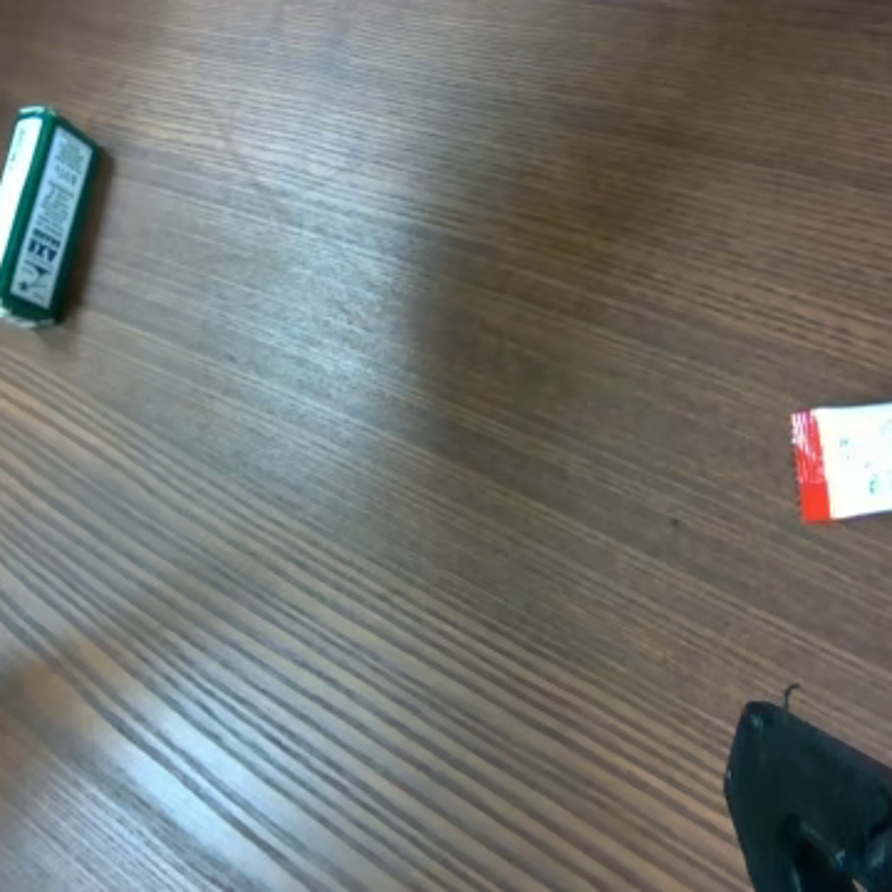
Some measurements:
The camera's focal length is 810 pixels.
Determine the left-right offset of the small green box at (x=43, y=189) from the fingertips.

14.3 centimeters to the left to line up with the small green box at (x=43, y=189).

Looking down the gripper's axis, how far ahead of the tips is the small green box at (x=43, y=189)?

Around 32.0 centimeters to go.

